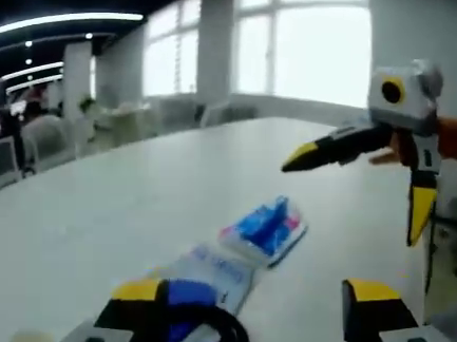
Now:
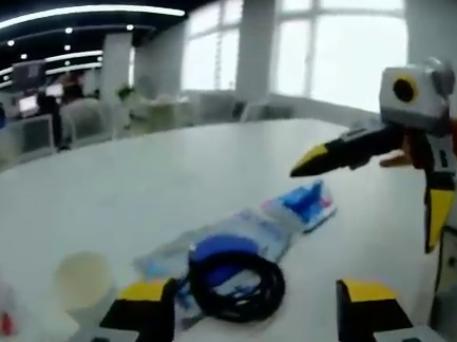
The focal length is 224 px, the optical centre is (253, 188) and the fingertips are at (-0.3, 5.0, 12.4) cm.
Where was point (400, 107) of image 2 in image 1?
[388, 107]
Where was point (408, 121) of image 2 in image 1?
[397, 122]
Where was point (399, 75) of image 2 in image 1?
[387, 78]
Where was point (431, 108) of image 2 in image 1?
[418, 109]
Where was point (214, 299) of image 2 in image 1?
out of view
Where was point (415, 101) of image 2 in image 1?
[402, 103]
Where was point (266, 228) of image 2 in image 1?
[224, 269]
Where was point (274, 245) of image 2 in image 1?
[235, 289]
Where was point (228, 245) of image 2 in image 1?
[182, 294]
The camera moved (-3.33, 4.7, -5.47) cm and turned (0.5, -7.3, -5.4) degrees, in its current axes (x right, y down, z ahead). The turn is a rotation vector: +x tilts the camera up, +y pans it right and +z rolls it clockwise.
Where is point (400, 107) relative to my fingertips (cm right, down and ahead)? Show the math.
Match in image 1: (388, 107)
Lens distortion: too large to triangulate
Depth by eye ≈ 18.2 cm
Right of the camera ≈ 15.0 cm
Down from the camera ≈ -8.3 cm
Offset = (right, down, depth) − fingertips = (15.0, -8.3, 18.2) − (-0.3, 5.0, 12.4) = (15.3, -13.3, 5.8) cm
If I closed now, would that point be between the fingertips? no
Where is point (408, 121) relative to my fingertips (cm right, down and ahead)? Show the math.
Match in image 1: (397, 122)
Lens distortion: too large to triangulate
Depth by eye ≈ 18.5 cm
Right of the camera ≈ 16.2 cm
Down from the camera ≈ -6.9 cm
Offset = (right, down, depth) − fingertips = (16.2, -6.9, 18.5) − (-0.3, 5.0, 12.4) = (16.5, -11.9, 6.1) cm
If I closed now, would that point be between the fingertips? no
